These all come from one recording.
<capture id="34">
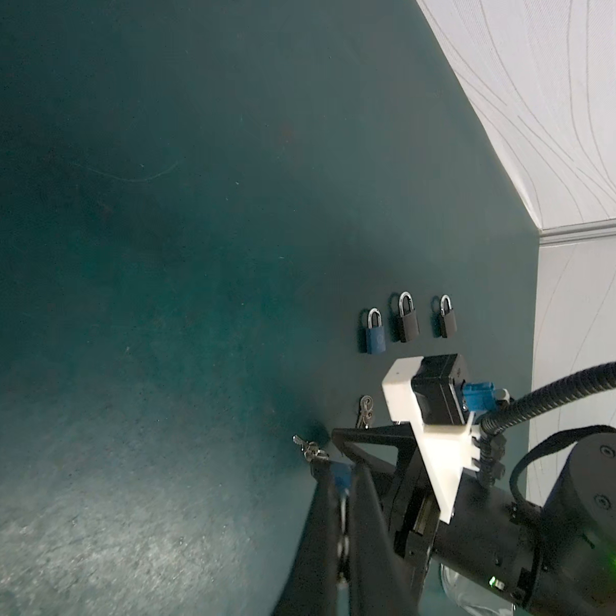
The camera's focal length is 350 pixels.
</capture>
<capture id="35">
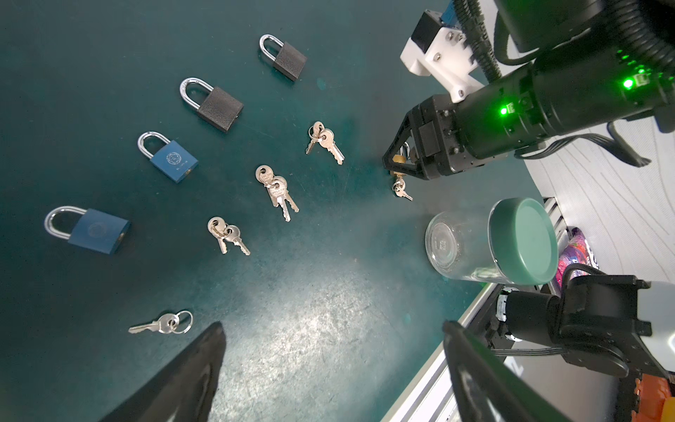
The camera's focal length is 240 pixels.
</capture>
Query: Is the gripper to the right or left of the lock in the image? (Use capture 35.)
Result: Right
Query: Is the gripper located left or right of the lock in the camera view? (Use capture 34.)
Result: Left
